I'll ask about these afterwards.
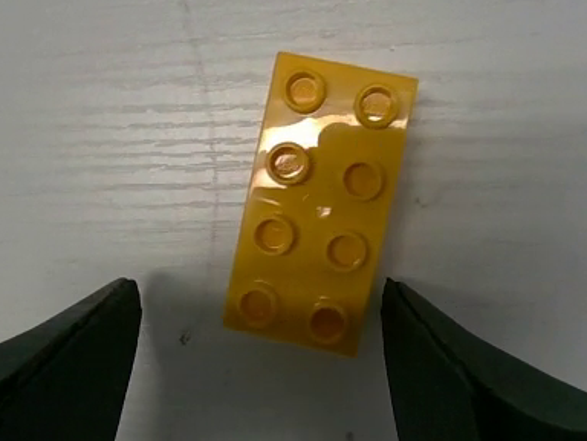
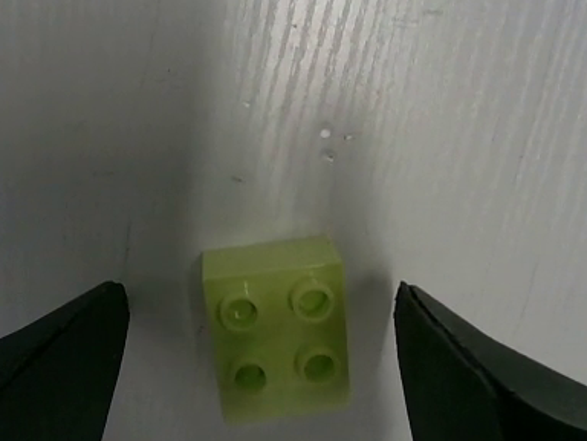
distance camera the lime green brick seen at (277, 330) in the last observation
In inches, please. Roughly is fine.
About 5 in

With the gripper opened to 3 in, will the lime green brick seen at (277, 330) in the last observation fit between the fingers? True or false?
True

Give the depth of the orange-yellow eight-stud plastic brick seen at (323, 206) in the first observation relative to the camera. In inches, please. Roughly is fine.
About 5 in

